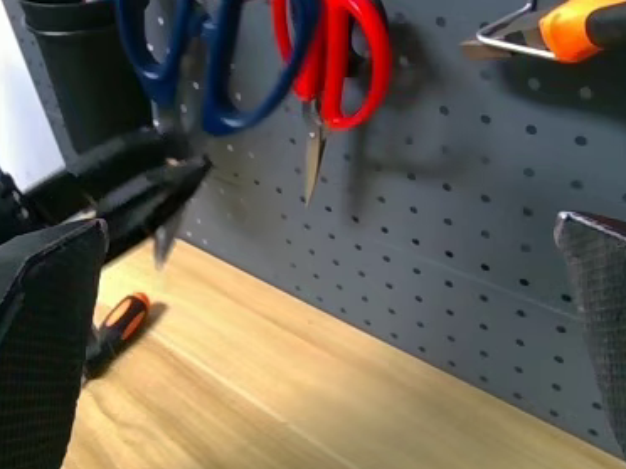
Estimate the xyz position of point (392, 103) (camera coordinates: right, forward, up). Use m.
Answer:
(0.046, 0.387, 0.077)

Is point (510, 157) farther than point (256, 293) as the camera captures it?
No

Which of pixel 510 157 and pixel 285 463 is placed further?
pixel 285 463

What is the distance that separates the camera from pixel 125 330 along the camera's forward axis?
548mm

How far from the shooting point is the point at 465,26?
328 mm

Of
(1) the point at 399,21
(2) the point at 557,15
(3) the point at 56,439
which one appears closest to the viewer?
(3) the point at 56,439

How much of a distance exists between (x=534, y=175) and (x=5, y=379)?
328 millimetres

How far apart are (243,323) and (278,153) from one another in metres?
0.142

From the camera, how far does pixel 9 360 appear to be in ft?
0.222

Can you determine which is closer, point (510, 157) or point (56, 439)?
point (56, 439)

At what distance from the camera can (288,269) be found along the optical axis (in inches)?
22.91

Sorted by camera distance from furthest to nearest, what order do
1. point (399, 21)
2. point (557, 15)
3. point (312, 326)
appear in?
point (312, 326) → point (399, 21) → point (557, 15)

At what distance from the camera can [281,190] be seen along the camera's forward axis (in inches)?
21.05

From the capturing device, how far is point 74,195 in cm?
29.1

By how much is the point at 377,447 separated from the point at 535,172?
0.664 feet

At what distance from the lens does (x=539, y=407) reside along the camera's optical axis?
1.551 feet

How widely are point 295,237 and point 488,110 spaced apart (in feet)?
0.784

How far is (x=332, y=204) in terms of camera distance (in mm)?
496

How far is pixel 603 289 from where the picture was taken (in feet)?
0.309

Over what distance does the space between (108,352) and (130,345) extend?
0.019m

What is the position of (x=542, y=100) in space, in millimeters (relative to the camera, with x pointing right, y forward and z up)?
(111, 325, 66)

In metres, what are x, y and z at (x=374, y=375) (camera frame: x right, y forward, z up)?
(0.043, 0.482, -0.100)

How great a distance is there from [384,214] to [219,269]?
0.645ft
